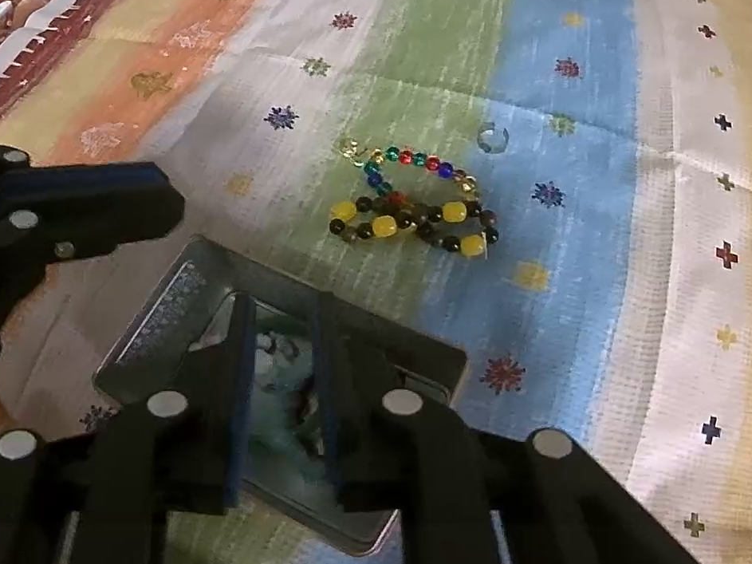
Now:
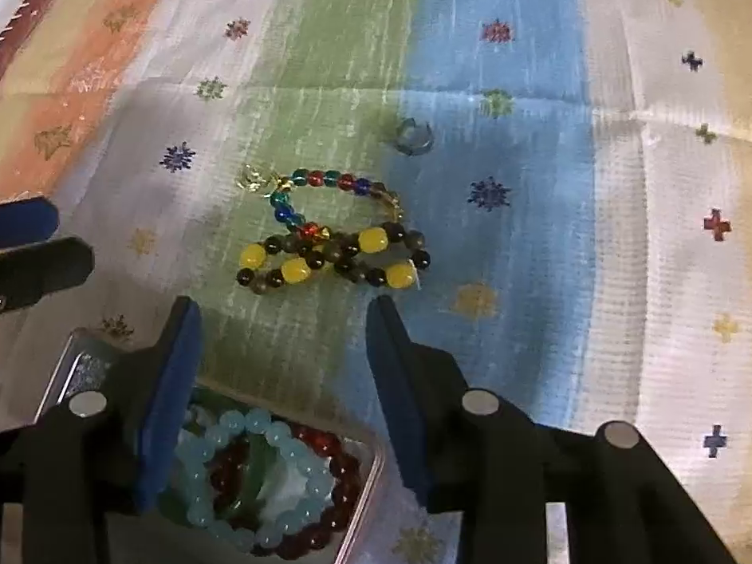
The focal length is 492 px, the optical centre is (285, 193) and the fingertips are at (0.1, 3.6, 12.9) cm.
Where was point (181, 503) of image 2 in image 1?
[262, 443]
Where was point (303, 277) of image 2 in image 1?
[390, 233]
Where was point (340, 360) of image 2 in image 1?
[414, 308]
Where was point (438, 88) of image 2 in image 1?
[517, 104]
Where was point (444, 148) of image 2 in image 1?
[516, 152]
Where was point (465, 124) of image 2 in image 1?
[535, 136]
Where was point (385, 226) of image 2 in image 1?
[465, 203]
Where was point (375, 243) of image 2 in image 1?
[455, 214]
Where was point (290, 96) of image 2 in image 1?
[389, 86]
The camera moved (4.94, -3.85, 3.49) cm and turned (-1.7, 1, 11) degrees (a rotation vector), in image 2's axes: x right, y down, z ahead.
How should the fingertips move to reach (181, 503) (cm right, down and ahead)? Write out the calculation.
Same point in image 1: (262, 443)
Lens distortion: too large to triangulate
Estimated depth ≈ 20.2 cm
Right of the camera ≈ -5.1 cm
Down from the camera ≈ 15.2 cm
From the fingertips = (right, down, depth) - fingertips = (-5.1, 15.2, 20.2) - (0.1, 3.6, 12.9) = (-5.2, 11.6, 7.3) cm
Between the fingers? no
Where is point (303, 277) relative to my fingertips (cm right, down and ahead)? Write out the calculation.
Same point in image 1: (390, 233)
Lens distortion: small
Corrected for the turn = (390, 233) rotated by (1.7, -1, -11) degrees = (385, 198)
Shift in x = 385 - 303 = 82 px
Pixels from centre = 385 - 285 = 100 px
Depth = (focal length * move right - pixels from centre * move ahead) / shift = (492 * 4.94 - 100 * 3.49) / 82 = (2430.48 - 349) / 82 = 2081.48 / 82 = 25.4 cm
Right of the camera = (x - centre x) * depth / focal length = (303 - 285) * 25.4 / 492 = 0.9 cm
Down from the camera = (y - centre y) * depth / focal length = (277 - 193) * 25.4 / 492 = 4.3 cm
From the fingertips = (right, down, depth) - fingertips = (0.9, 4.3, 25.4) - (0.1, 3.6, 12.9) = (0.8, 0.7, 12.5) cm
Between the fingers? no
